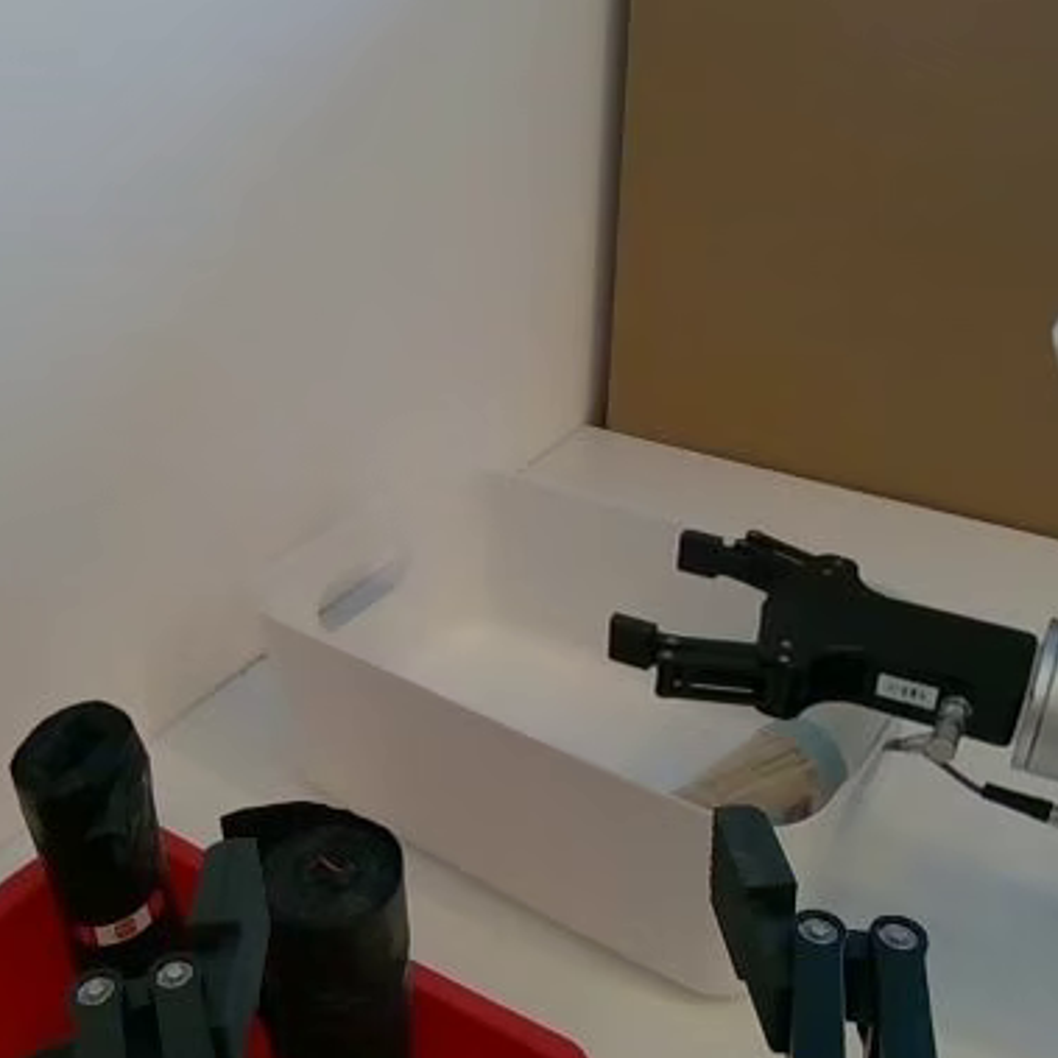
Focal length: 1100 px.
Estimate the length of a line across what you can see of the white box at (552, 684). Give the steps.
Real size ≈ 21.3 cm
Opposite edges: (461, 867), (637, 515)
Size in pixels = √((637 − 461)² + (867 − 515)²) = 394 px
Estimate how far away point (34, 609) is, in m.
0.54
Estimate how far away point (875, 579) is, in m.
0.77
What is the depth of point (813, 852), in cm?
43.1
